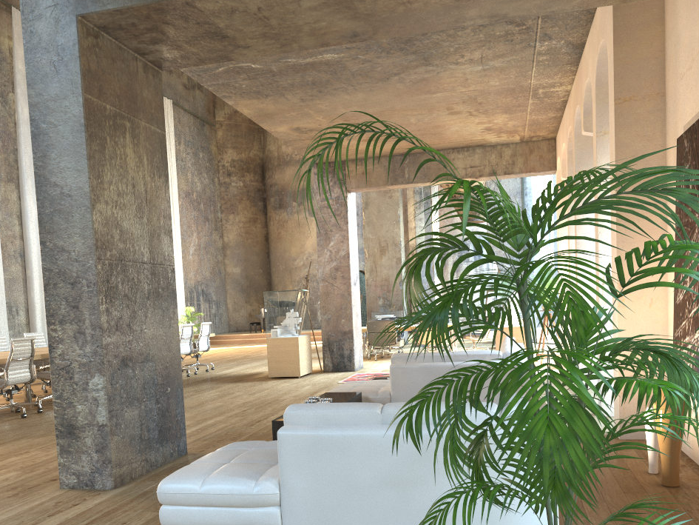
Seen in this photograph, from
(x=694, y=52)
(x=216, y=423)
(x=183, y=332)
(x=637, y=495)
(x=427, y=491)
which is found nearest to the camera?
(x=427, y=491)

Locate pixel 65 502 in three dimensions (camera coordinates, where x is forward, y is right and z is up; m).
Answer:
(4.18, -1.91, -1.60)

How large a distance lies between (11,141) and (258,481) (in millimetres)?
15442

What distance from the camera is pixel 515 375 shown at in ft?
5.65

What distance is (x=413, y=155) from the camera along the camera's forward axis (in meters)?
11.9

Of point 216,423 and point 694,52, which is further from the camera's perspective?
point 216,423

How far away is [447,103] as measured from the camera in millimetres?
9069

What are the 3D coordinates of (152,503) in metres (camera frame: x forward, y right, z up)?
(4.06, -1.28, -1.56)

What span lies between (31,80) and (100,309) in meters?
1.66

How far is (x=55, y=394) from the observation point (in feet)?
15.1

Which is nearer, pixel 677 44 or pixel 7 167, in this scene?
pixel 677 44

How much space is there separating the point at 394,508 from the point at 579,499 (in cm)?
139

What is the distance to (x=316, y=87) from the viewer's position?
819 cm

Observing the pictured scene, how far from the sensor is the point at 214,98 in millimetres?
27810

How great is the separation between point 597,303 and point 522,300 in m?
0.36

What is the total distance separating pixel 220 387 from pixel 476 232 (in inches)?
354

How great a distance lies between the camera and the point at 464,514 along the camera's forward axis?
5.86 feet

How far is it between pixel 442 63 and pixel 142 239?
412 centimetres

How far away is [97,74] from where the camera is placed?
4.82 m

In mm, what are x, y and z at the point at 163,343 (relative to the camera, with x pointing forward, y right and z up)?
(5317, -1537, -663)

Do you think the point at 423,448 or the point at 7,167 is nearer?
the point at 423,448

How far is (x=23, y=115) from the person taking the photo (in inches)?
643

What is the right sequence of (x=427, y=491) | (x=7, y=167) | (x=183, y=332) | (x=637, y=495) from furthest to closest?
(x=7, y=167)
(x=183, y=332)
(x=637, y=495)
(x=427, y=491)
